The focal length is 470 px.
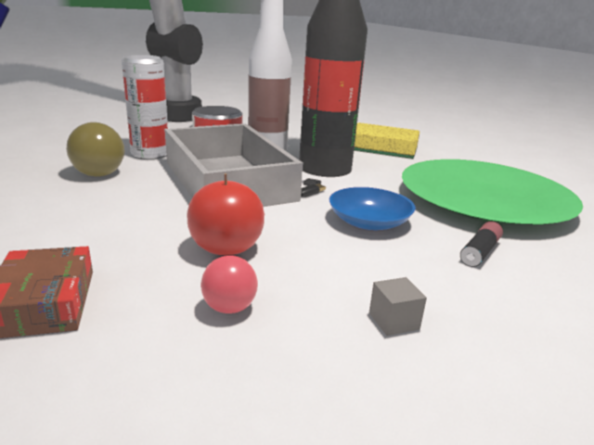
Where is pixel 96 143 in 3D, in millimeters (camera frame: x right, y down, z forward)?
(-235, -93, 555)

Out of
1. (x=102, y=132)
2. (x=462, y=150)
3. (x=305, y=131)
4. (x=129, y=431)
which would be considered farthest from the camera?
(x=462, y=150)

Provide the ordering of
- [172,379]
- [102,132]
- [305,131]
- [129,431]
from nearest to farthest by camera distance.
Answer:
1. [129,431]
2. [172,379]
3. [102,132]
4. [305,131]

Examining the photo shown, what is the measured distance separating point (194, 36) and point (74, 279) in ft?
1.966

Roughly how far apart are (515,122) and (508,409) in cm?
85.3

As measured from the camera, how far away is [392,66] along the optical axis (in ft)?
5.679

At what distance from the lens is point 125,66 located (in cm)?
60.7

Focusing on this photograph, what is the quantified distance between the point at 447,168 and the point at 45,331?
0.530 metres

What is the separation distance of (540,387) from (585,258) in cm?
22.0

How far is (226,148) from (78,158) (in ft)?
0.658

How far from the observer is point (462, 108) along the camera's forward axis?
1113 mm

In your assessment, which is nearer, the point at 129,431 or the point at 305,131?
the point at 129,431

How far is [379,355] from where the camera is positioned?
32.6 cm

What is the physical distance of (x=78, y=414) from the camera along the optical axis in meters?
0.268

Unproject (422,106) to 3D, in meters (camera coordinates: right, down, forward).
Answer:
(0.294, -0.273, 1.107)

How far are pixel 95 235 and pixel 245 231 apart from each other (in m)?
0.159

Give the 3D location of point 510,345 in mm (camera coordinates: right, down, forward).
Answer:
(155, 89, 344)

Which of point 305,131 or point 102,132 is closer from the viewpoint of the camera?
point 102,132

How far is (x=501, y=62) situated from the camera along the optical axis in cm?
205.1

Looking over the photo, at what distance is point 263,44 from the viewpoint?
630mm

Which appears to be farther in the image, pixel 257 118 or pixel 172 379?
pixel 257 118

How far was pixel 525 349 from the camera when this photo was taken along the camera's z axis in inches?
13.42

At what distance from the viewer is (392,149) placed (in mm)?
734
